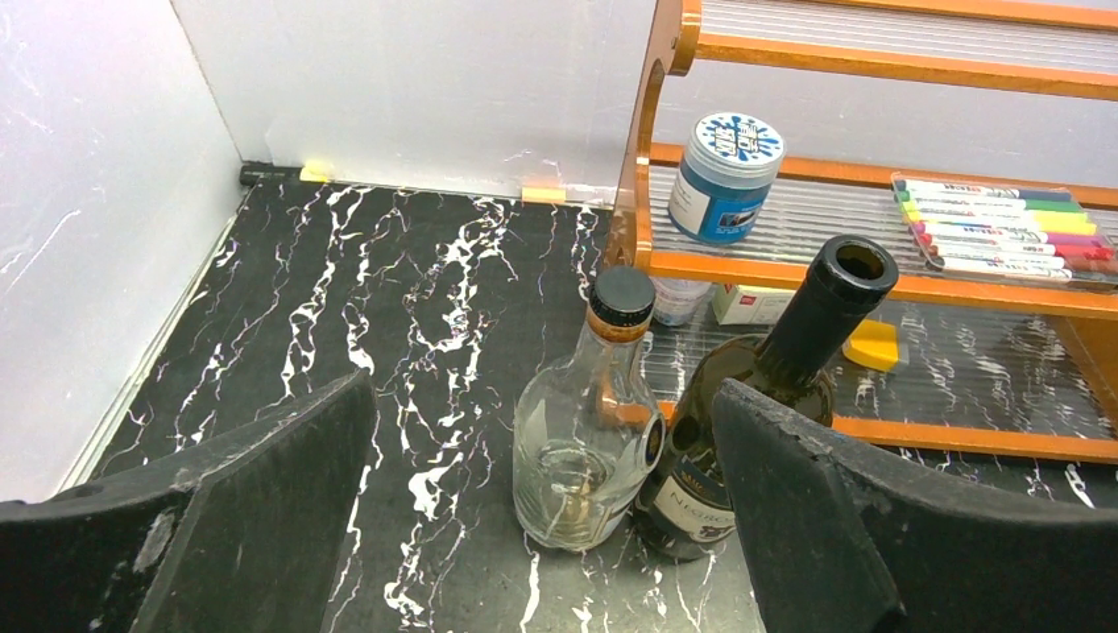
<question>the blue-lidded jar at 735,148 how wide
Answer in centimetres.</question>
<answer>I'd say 6.0 cm.</answer>
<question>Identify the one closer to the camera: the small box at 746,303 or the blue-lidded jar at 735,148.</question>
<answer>The blue-lidded jar is closer to the camera.</answer>
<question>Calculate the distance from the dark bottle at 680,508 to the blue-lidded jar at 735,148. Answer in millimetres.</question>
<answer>Close to 232 mm.</answer>
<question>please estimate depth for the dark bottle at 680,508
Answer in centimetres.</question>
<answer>Looks like 35.3 cm.</answer>
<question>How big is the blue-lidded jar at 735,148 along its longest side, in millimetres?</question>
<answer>It's 89 mm long.</answer>
